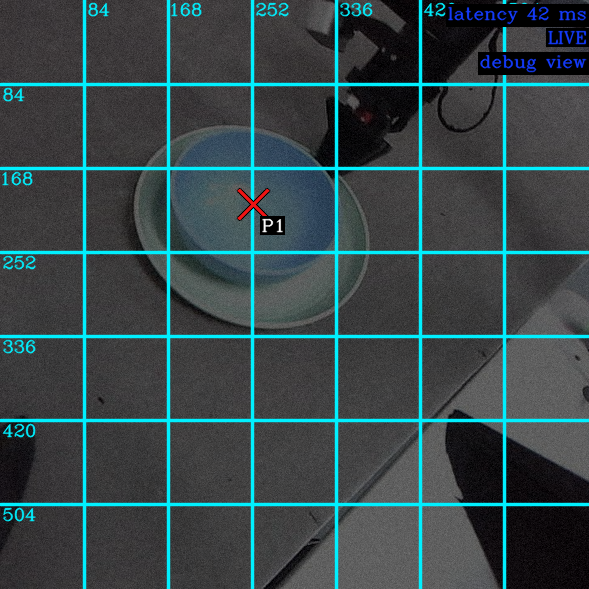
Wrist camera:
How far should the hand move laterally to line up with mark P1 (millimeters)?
right: 9 mm

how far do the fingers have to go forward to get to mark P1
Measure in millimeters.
approx. 391 mm

